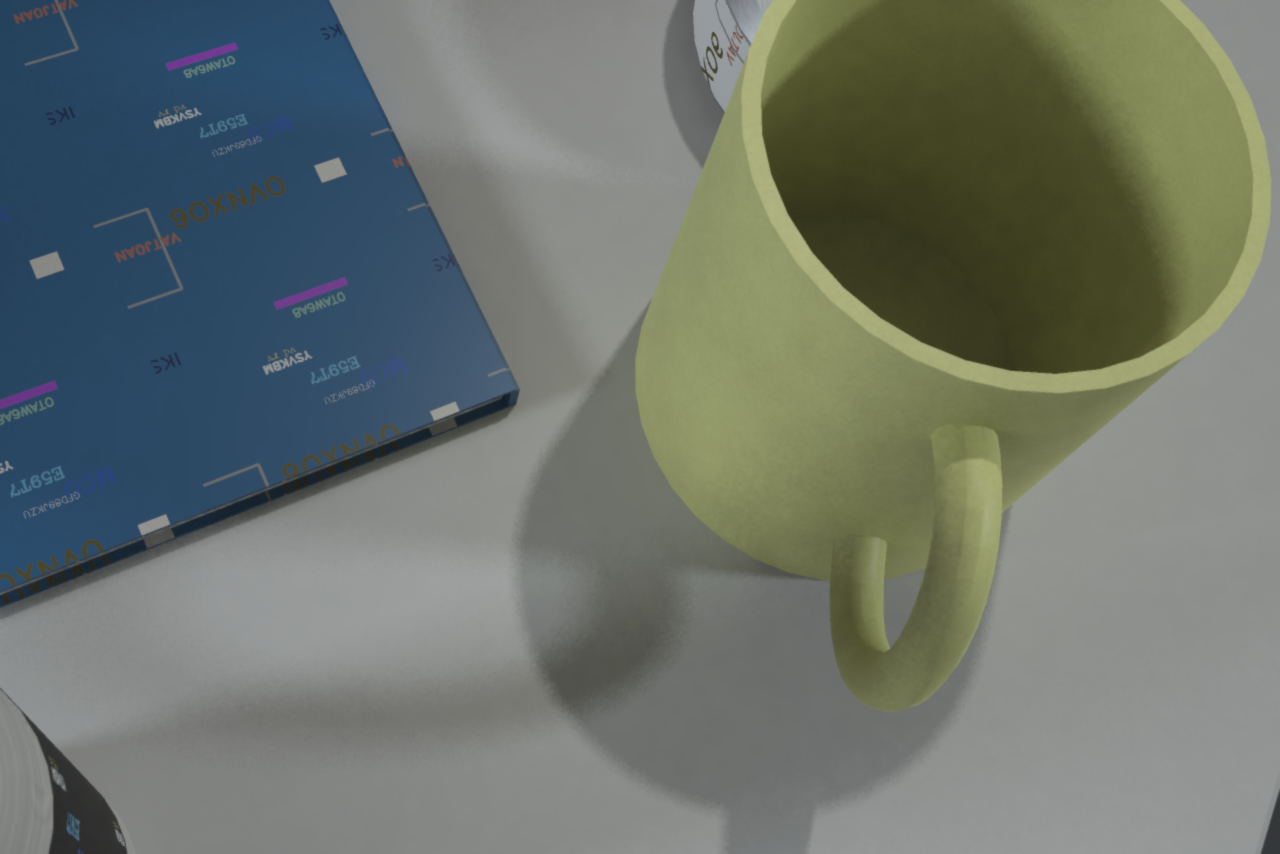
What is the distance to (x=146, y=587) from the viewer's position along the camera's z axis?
12.08 inches

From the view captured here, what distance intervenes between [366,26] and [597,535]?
0.125 metres

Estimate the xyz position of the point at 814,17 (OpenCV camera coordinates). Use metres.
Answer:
(0.029, -0.068, 0.273)

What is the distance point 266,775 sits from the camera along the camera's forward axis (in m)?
0.298

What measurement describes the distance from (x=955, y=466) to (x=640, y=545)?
0.094 metres

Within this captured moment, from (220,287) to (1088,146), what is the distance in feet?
0.549

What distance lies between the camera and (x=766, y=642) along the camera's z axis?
1.058 ft

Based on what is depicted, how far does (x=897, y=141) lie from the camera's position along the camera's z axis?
328mm

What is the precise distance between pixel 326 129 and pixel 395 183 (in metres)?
0.019

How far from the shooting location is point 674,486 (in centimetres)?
32.9

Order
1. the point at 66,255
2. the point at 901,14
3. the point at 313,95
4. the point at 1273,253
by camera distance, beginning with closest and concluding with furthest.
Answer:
the point at 901,14 → the point at 66,255 → the point at 313,95 → the point at 1273,253

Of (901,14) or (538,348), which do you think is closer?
(901,14)

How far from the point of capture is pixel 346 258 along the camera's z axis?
1.074 feet

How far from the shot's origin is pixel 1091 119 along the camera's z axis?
0.968 ft

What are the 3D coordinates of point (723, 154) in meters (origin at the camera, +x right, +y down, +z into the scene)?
(0.013, -0.043, 0.258)

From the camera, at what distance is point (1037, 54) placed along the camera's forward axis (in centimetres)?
29.2

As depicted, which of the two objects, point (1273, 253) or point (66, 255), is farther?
point (1273, 253)

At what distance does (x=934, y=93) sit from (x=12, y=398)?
0.183 meters

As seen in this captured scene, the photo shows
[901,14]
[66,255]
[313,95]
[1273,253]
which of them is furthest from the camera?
[1273,253]

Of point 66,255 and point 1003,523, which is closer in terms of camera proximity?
point 66,255

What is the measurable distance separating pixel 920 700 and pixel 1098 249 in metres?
0.099

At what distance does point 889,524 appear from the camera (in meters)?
0.295

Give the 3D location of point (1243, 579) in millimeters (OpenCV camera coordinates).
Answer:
(127, 32, 344)
